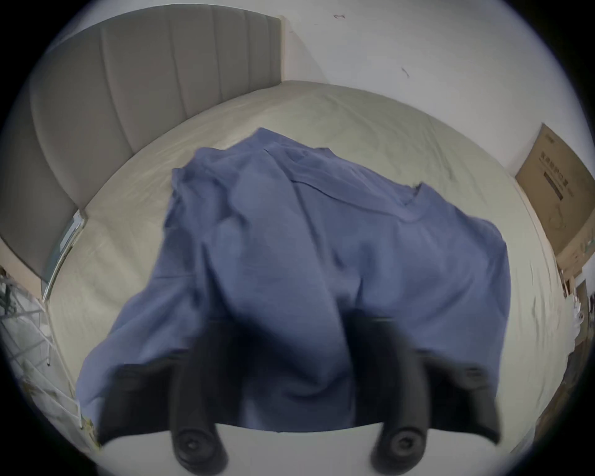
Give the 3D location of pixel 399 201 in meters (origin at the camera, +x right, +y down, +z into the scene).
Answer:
(0.122, -0.045, 0.186)

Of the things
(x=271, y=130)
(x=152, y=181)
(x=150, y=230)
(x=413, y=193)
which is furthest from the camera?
(x=271, y=130)

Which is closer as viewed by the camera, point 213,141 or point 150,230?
point 150,230

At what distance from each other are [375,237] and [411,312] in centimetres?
7.5

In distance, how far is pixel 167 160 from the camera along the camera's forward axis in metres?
0.19

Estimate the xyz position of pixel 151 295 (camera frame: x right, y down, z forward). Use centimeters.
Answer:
(-12.9, 5.0, 11.5)

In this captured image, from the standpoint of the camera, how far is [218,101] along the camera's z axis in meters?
0.38

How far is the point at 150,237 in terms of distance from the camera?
0.391 feet

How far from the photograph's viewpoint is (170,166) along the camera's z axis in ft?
0.60

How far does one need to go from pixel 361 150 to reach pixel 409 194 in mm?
88

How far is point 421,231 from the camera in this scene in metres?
0.17

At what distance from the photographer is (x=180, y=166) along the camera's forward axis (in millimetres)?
180

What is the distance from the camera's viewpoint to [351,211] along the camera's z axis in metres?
0.17

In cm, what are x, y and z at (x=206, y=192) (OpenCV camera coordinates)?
(-10.4, -5.3, 18.0)

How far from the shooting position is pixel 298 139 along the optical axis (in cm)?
21.4

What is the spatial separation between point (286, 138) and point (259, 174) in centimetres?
10.5

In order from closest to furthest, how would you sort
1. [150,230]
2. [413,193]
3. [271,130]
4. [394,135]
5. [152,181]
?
[150,230]
[152,181]
[413,193]
[271,130]
[394,135]

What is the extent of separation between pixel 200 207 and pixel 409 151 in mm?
314

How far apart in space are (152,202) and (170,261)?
2.72 inches

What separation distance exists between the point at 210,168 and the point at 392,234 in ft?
0.73

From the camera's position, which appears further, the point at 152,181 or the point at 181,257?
the point at 152,181

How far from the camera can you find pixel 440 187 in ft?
0.59
